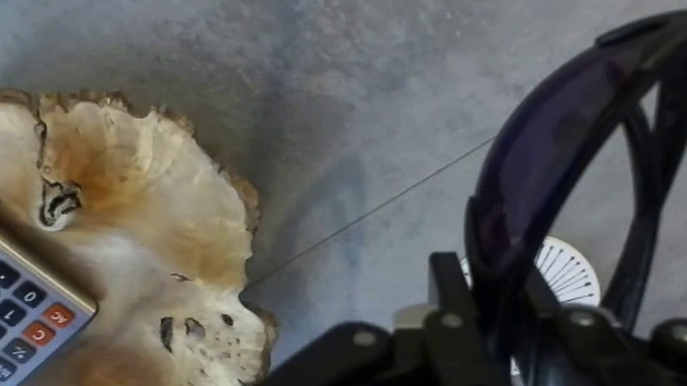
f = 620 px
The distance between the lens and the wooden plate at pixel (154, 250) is 33 cm.
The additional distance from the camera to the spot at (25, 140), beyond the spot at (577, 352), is 18 cm.
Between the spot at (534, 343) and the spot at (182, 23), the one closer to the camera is the spot at (534, 343).
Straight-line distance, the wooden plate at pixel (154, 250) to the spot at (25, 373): 11 cm.
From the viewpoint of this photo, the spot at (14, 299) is 34 cm away.
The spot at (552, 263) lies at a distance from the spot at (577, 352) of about 29 cm.
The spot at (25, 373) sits 35 cm from the camera.
